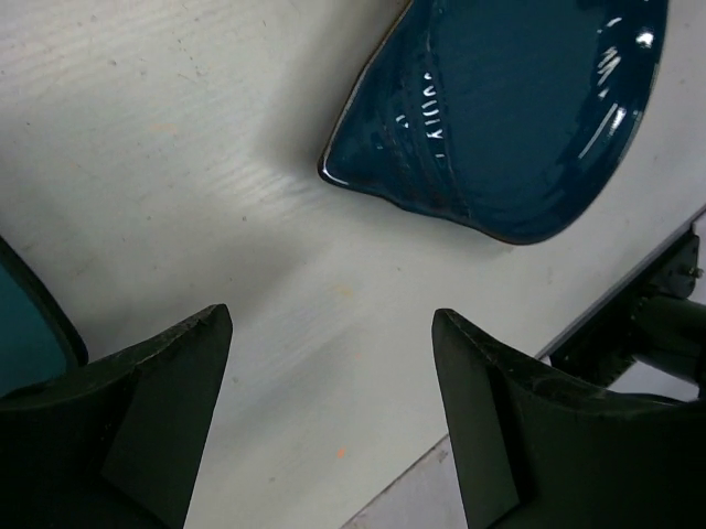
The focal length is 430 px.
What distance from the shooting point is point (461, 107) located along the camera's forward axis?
7.72 inches

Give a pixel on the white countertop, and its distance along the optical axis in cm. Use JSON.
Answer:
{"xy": [167, 164], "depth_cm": 15.1}

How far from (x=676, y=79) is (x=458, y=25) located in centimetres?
23.5

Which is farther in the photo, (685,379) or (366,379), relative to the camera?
(685,379)

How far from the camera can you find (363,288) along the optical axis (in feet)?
0.698

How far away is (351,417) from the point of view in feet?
0.769

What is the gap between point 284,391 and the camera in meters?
0.205

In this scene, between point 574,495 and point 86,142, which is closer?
point 574,495

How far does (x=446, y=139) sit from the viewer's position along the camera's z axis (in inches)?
7.61

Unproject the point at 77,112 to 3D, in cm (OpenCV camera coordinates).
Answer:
(-8.3, -4.8, 13.3)

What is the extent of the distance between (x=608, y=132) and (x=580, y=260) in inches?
4.11

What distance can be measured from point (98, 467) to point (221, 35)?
0.446 ft

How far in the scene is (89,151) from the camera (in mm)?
137

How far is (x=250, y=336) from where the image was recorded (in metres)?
0.188

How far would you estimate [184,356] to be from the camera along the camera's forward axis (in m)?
0.111

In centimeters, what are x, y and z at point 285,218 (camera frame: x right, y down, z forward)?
(-2.5, -2.1, 18.0)

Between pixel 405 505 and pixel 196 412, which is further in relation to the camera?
pixel 405 505

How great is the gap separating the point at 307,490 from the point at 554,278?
0.695ft
